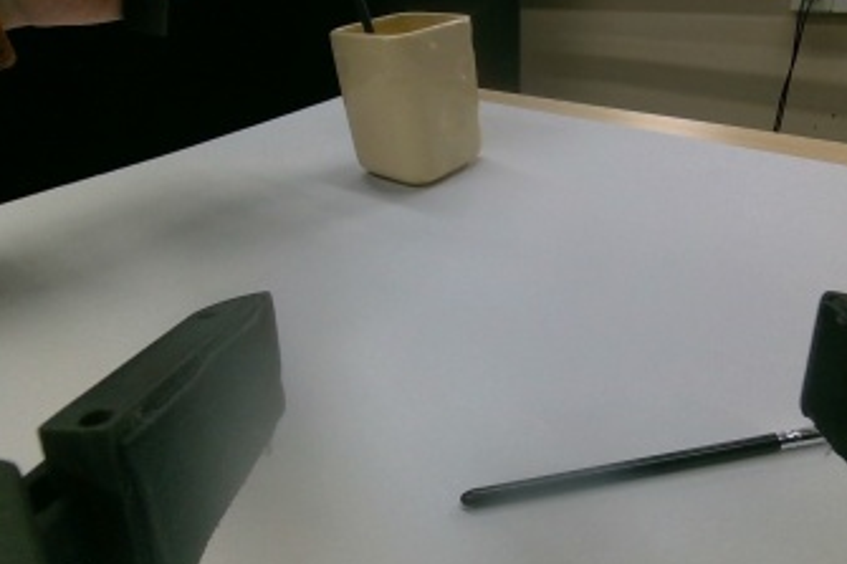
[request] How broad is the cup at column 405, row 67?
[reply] 3.9 inches
